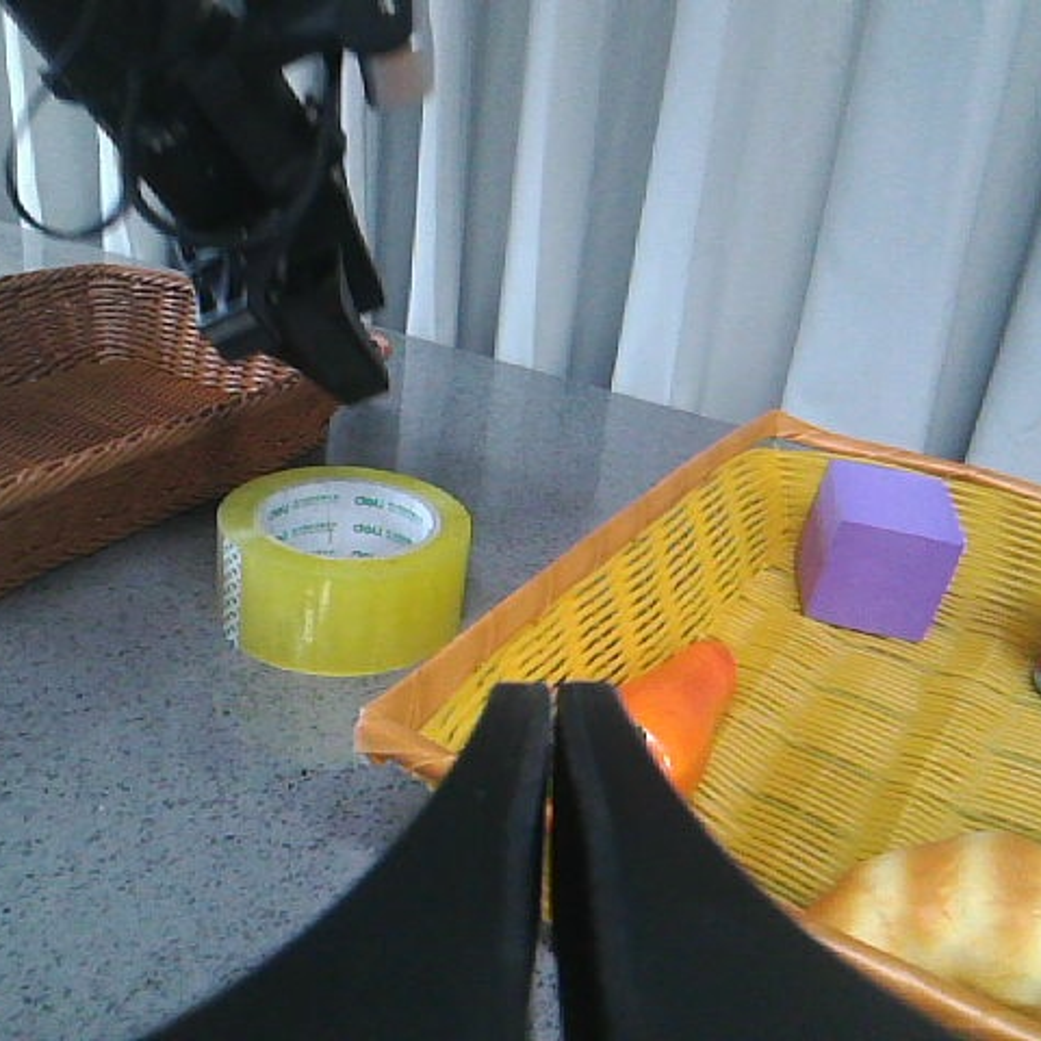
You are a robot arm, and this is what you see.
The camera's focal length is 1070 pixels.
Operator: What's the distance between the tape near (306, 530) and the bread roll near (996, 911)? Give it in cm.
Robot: 34 centimetres
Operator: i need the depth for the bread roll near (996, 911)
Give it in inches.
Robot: 12 inches
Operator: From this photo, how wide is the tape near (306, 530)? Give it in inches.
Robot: 4 inches
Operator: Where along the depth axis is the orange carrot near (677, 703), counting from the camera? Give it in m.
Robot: 0.38 metres
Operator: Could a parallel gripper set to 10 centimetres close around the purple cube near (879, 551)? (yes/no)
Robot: yes
